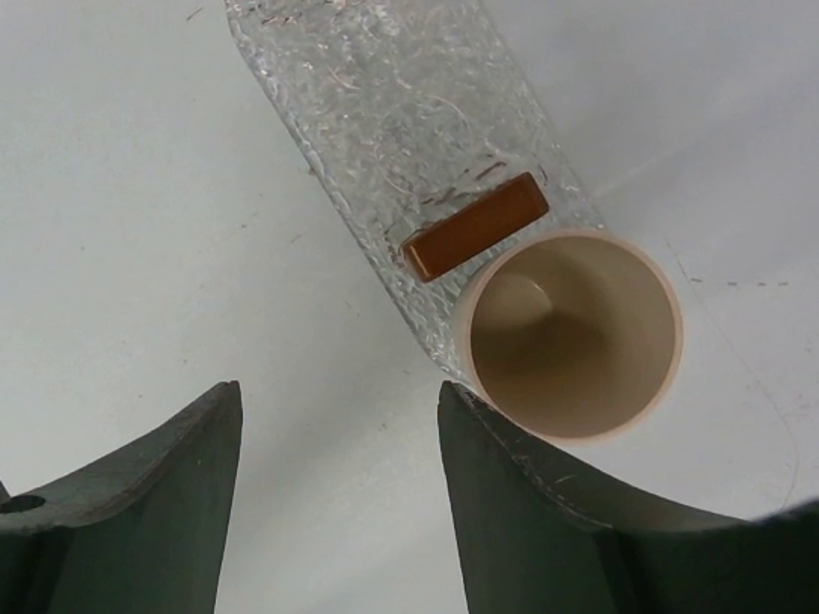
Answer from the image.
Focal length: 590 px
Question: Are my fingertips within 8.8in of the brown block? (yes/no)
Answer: yes

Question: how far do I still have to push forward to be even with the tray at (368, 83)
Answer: It's 8.3in.

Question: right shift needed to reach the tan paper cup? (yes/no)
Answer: yes

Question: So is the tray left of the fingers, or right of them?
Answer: I'm going with right.

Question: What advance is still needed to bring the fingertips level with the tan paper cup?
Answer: I'd say 3.8in.

